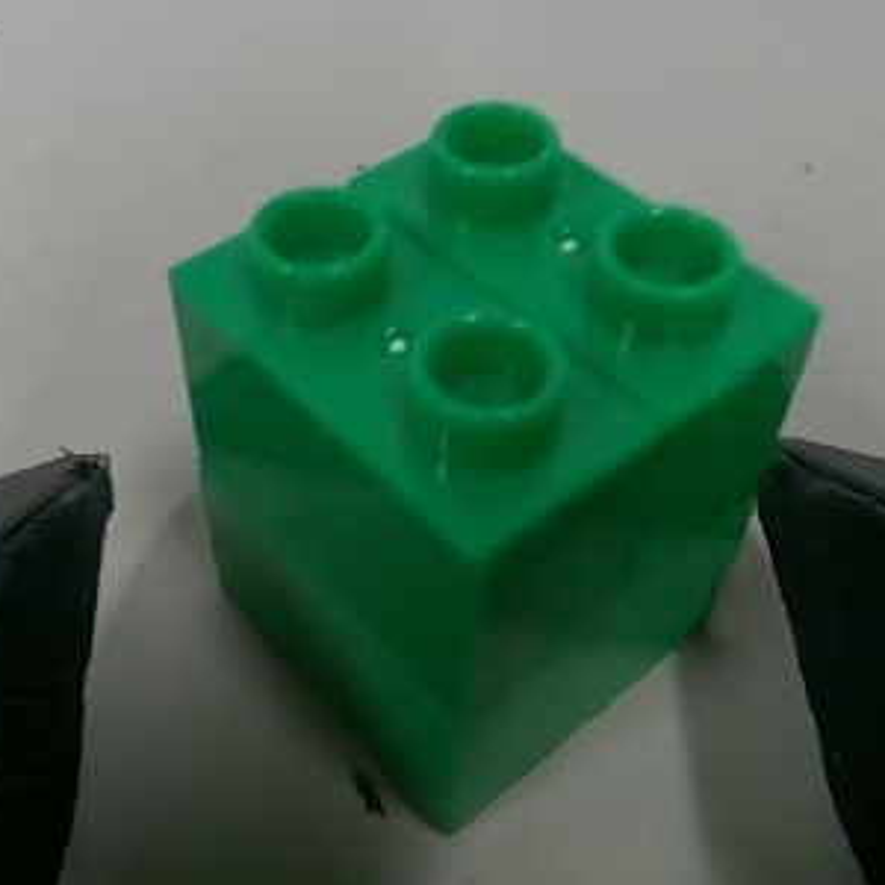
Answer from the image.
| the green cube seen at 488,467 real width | 4.9 centimeters |
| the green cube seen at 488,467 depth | 7.2 centimeters |
